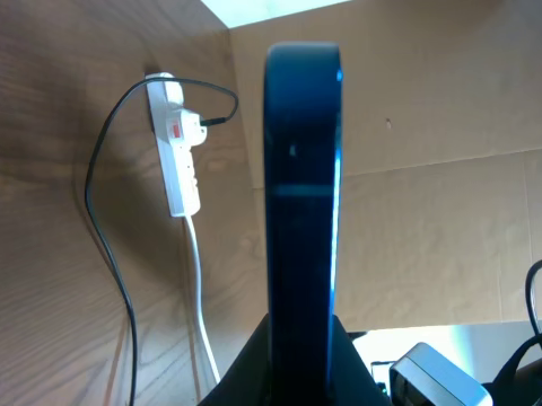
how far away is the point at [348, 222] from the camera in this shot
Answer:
928 mm
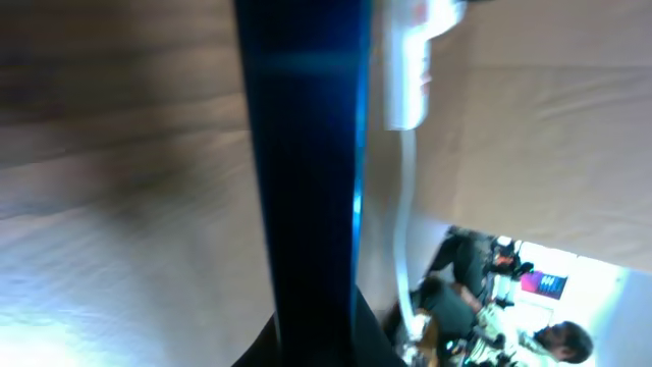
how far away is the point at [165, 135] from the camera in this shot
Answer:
157 mm
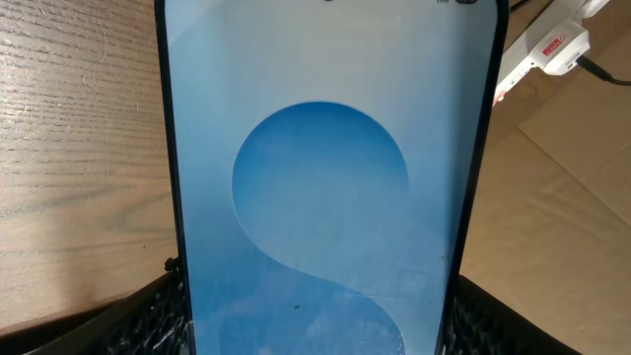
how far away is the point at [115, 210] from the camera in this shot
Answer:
233 mm
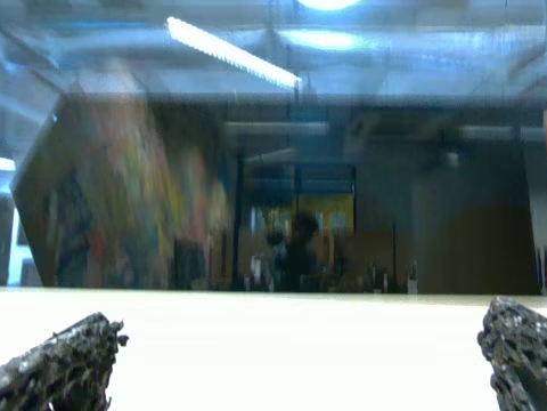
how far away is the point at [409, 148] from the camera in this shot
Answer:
888 mm
